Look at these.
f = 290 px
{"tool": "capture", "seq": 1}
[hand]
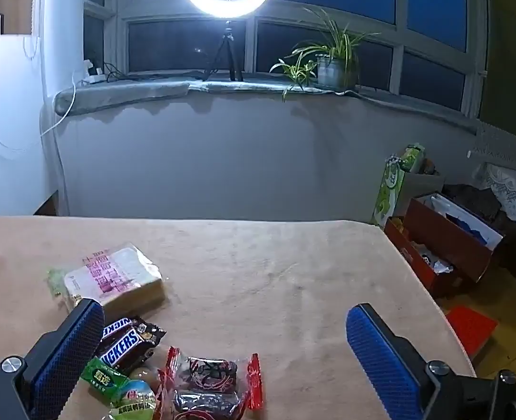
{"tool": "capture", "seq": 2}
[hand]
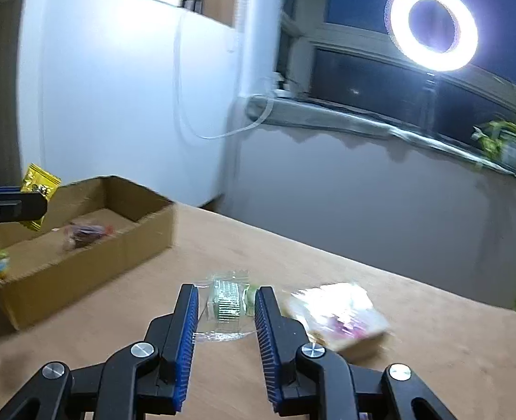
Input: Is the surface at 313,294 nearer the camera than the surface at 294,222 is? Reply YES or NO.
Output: YES.
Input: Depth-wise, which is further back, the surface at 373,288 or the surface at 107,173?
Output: surface at 107,173
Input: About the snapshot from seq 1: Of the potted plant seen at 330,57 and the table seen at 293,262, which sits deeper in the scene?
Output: potted plant
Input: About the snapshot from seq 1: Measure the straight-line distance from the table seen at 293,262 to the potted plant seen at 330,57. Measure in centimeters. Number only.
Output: 63.9
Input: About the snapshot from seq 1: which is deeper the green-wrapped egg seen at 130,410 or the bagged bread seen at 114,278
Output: bagged bread
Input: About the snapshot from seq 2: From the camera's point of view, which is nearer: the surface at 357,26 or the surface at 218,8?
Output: surface at 218,8
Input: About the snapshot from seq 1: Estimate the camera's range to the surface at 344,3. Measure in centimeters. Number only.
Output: 130.6
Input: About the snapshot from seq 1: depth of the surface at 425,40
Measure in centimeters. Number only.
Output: 141.8
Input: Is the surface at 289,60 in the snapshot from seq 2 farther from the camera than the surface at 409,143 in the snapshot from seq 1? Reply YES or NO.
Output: YES.
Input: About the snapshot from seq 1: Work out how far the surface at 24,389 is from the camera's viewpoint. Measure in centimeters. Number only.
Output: 4.6
